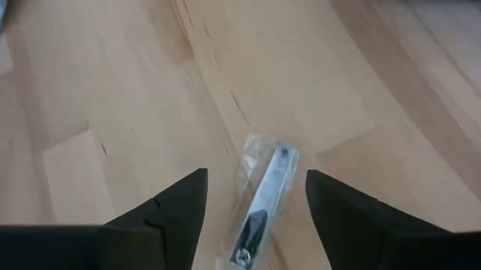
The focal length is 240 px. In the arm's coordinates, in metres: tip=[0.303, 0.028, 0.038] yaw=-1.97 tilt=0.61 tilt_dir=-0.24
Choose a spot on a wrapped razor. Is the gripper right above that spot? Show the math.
Wrapped razor: pixel (264, 196)
Spot straight below the gripper: (263, 182)
Gap right in the image: about 0.000 m
Gap up in the image: about -0.009 m
Image right, in the arm's axes = (cos(yaw), sin(yaw)) = (cos(-1.97), sin(-1.97)) = (-0.389, -0.921)
Image up, in the arm's axes = (-sin(yaw), cos(yaw)) = (0.921, -0.389)
Move = gap right * image right + gap up * image up = 0.000 * (-0.389, -0.921) + (-0.009) * (0.921, -0.389) = (-0.008, 0.004) m
New position = tip + move = (0.303, 0.028) + (-0.008, 0.004) = (0.295, 0.032) m
Distance to move = sqrt((-0.008)^2 + 0.004^2) = 0.009 m
Lined up (within 0.02 m)? 0.009 < 0.02, so yes
